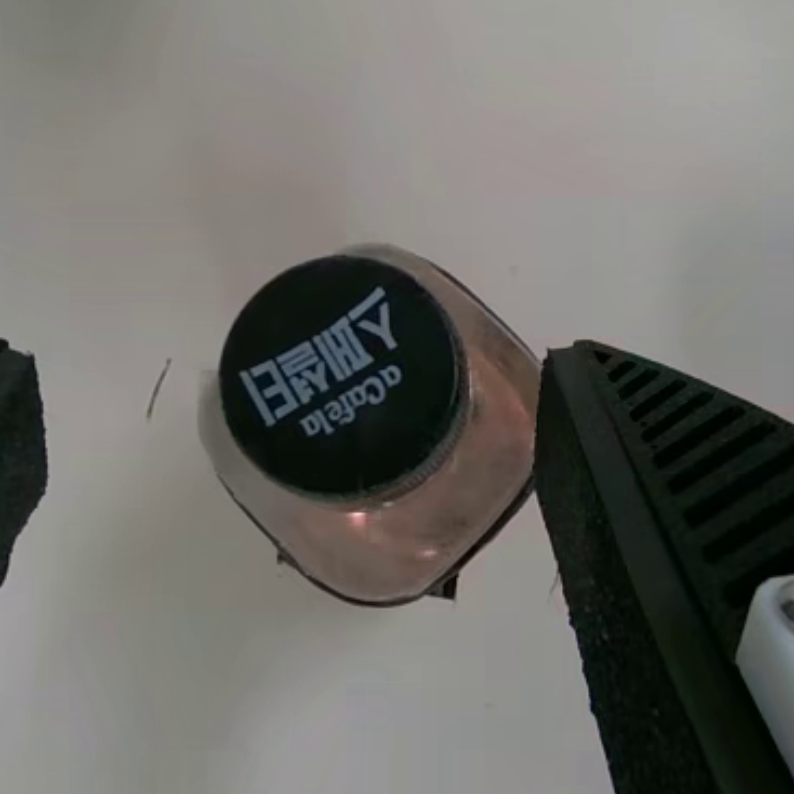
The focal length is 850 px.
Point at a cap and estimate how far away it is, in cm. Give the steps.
Position in the image: (342, 364)
Endpoints: (257, 293), (432, 468)
Size in the image = √((432 − 257)² + (468 − 293)²) = 247 px
Physical size ≈ 4.0 cm
Distance = focal length × physical size / size in the image = 850 × 4.0 / 247 = 13.8 cm
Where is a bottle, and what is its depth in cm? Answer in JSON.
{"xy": [368, 418], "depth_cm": 13.2}
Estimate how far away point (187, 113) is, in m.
0.334
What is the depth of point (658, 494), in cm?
8.8
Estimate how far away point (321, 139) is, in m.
0.323
